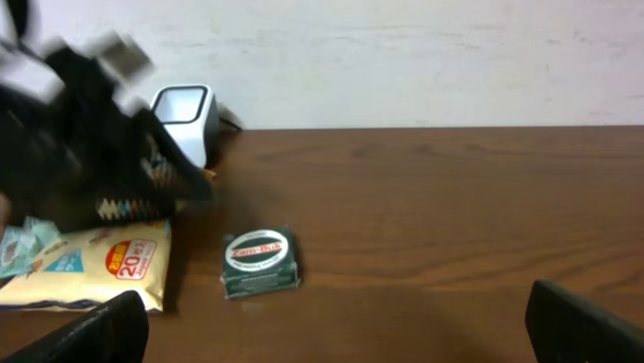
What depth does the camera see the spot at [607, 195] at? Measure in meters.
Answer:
0.411 meters.
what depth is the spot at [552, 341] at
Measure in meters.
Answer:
0.083 meters.
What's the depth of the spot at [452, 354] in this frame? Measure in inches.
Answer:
10.1 inches.
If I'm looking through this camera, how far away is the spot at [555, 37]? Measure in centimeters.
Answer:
51.5 centimeters.
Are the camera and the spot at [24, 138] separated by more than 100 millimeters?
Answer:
Yes.
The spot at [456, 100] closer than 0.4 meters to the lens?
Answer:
No.
